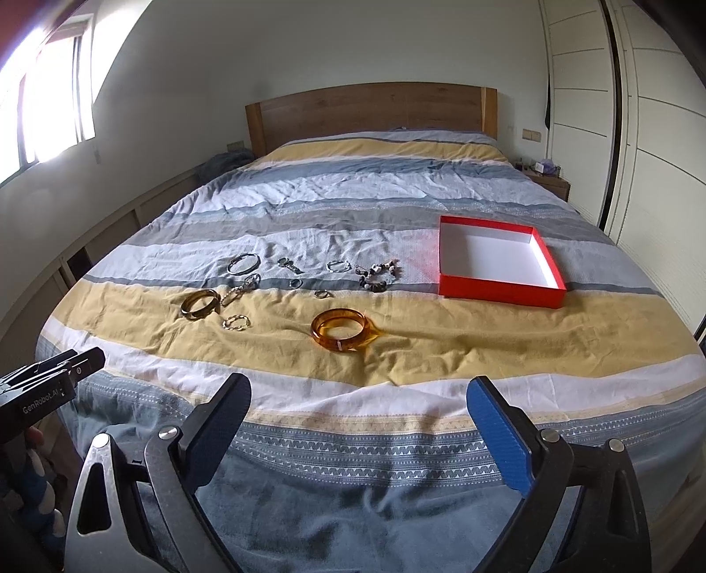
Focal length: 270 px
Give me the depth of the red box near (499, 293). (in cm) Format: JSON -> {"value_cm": 35.5}
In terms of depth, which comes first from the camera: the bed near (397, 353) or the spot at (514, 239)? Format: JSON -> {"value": "bed near (397, 353)"}
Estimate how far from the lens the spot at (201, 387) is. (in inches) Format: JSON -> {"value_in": 11.0}
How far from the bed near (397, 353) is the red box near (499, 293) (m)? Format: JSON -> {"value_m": 0.175}
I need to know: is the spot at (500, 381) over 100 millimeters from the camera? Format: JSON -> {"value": true}
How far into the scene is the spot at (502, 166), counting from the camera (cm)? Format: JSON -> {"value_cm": 114.5}
